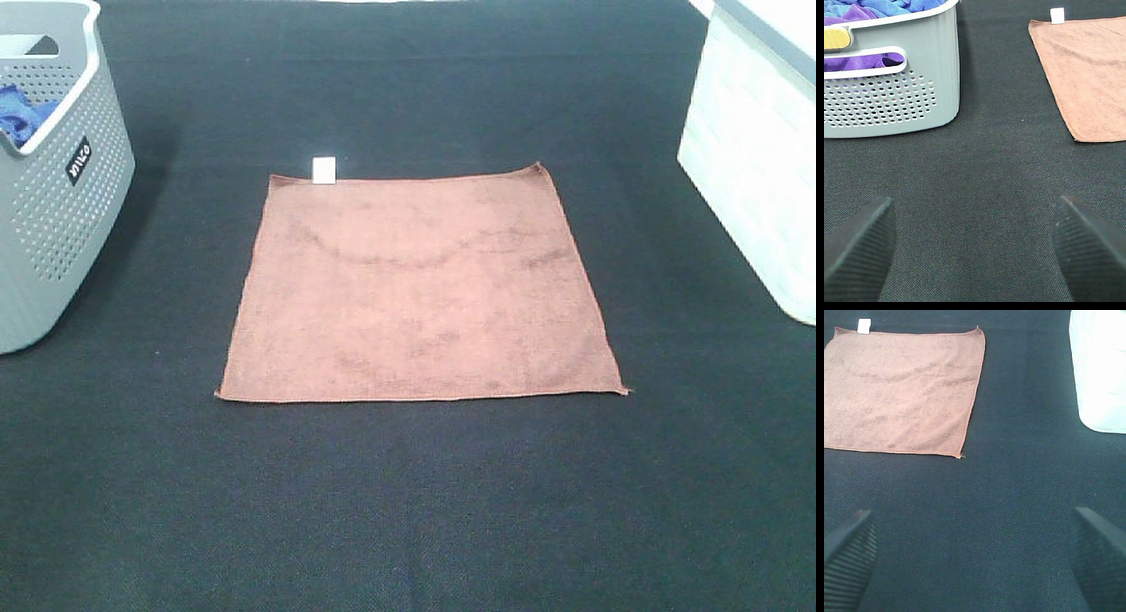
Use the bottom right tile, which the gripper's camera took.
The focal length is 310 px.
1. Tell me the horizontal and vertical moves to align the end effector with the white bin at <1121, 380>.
Right by 19.0 centimeters, then up by 1.4 centimeters
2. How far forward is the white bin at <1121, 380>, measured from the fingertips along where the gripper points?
28.7 centimeters
